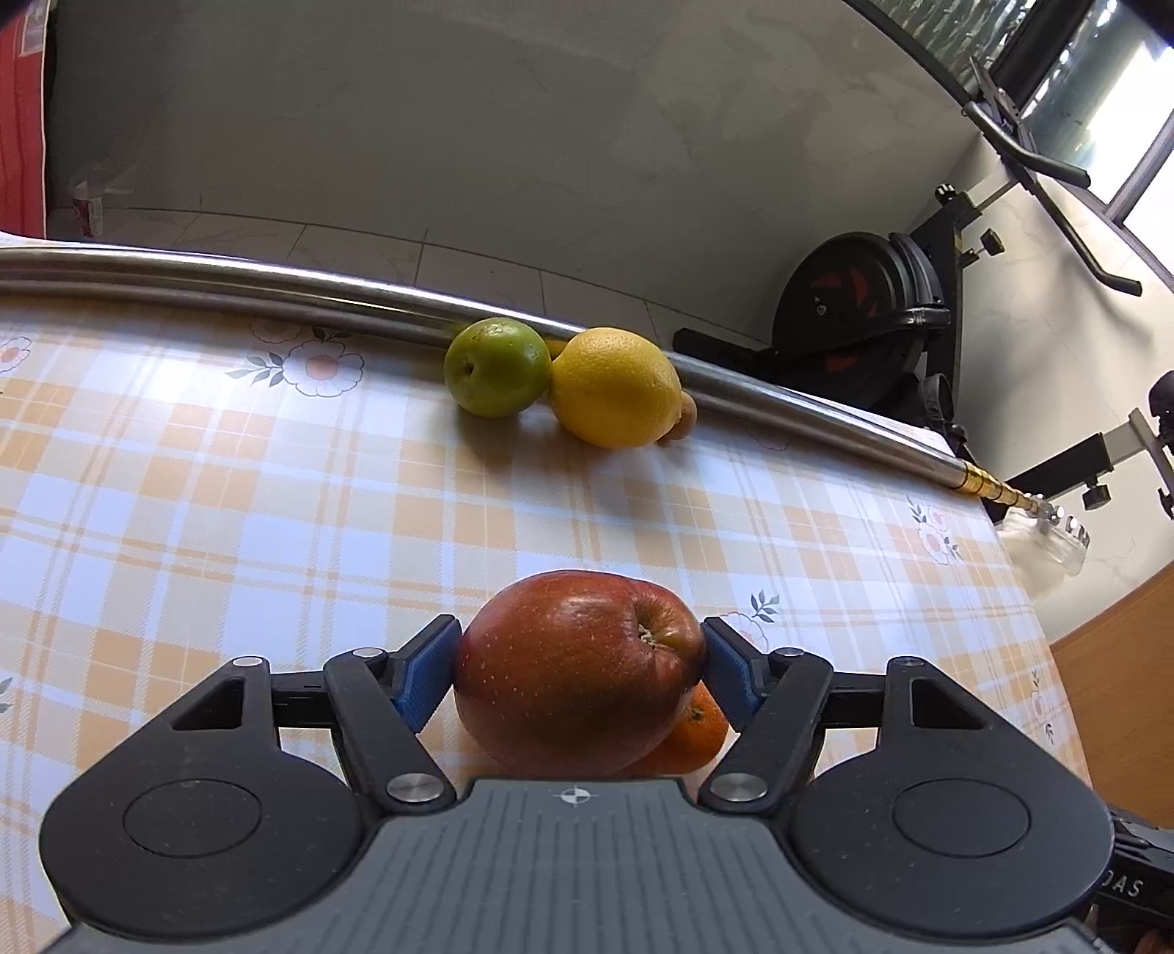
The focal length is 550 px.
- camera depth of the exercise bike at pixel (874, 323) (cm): 99.7
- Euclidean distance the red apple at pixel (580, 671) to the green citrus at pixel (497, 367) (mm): 153
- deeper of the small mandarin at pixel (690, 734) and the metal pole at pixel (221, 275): metal pole
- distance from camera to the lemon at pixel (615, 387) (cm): 23.8
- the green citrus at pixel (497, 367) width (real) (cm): 4.8
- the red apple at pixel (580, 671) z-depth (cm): 11.1
